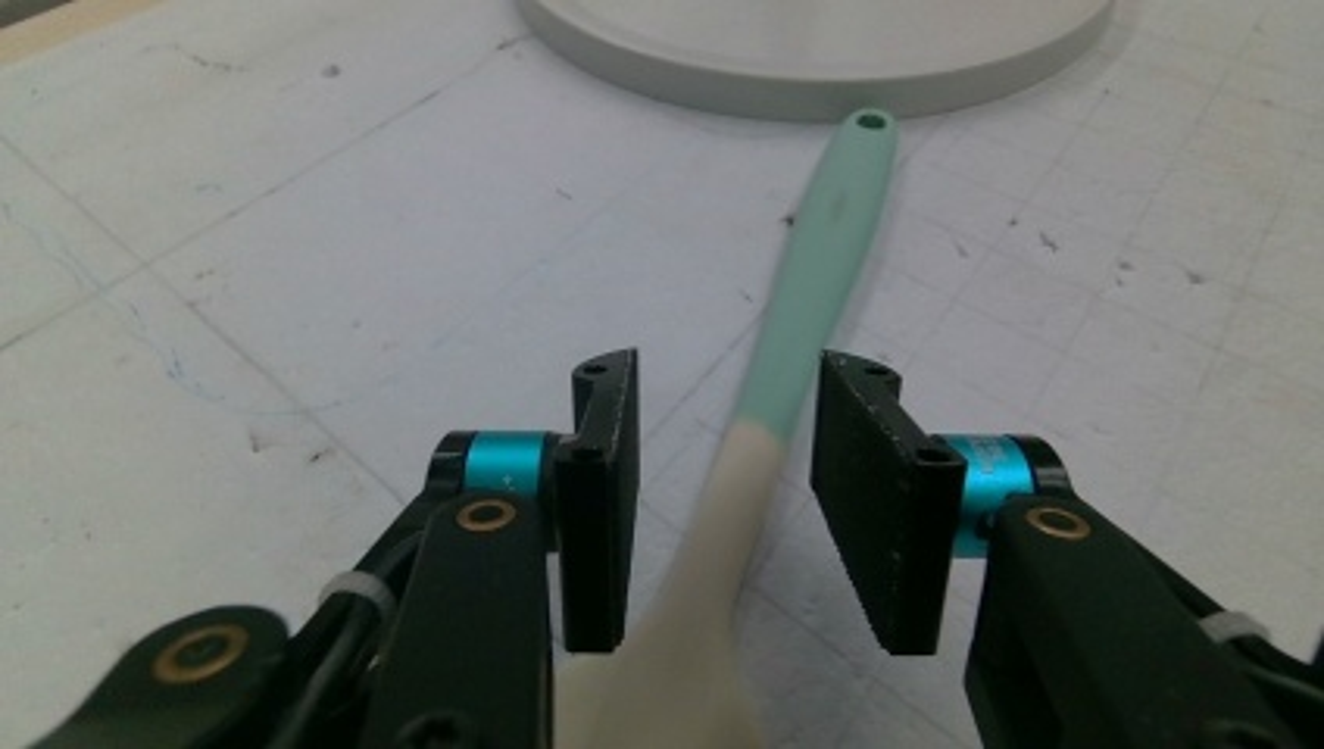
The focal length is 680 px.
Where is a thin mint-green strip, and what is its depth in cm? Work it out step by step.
Position in the image: (835, 229)
Endpoints: (785, 257), (852, 284)
Size in pixels = sqrt((852 - 785)**2 + (284 - 257)**2) = 72 px
True size ~ 1.5 cm
Distance from the camera = focal length * true size / size in pixels = 680 * 1.5 / 72 = 14.2 cm
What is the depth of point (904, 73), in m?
0.179
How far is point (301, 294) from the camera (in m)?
0.153
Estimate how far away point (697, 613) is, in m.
0.107
